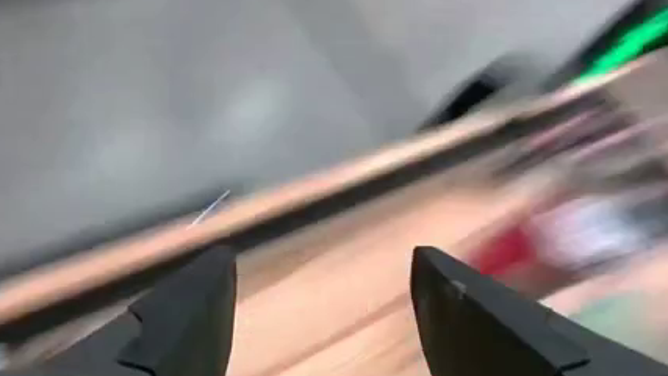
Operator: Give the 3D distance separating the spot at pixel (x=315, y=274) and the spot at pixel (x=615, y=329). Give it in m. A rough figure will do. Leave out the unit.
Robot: 0.28
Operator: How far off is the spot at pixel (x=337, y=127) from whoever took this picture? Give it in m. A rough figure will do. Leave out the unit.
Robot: 1.73
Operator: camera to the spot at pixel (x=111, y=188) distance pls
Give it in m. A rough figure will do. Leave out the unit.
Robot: 1.31
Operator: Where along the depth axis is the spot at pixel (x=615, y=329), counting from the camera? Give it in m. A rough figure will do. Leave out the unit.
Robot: 0.48
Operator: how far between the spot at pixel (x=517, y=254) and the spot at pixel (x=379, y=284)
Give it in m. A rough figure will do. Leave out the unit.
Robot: 0.12
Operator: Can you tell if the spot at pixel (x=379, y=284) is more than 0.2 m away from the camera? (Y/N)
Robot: Y.
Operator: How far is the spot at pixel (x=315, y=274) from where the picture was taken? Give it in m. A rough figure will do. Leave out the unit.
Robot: 0.44
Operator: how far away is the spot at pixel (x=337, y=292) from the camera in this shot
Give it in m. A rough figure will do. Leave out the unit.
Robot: 0.44
